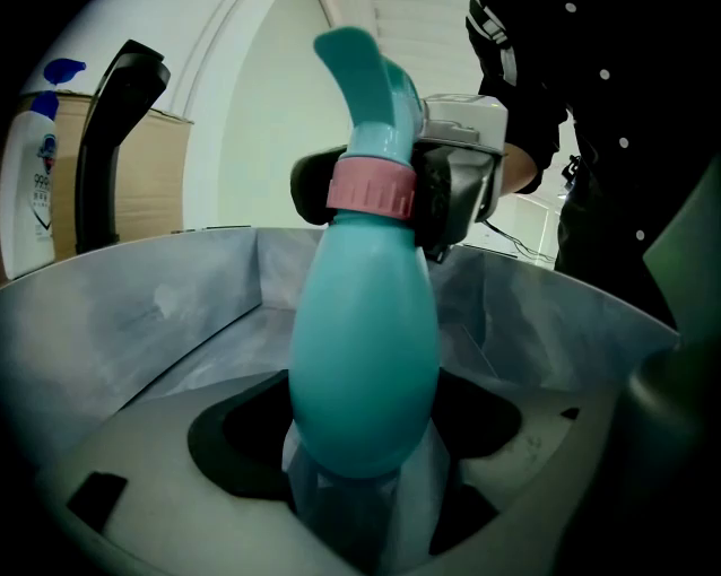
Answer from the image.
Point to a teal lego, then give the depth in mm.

not in view

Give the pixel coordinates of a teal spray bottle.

[365, 349]

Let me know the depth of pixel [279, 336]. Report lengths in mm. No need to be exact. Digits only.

208

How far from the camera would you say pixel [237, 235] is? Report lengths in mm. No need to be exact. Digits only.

206

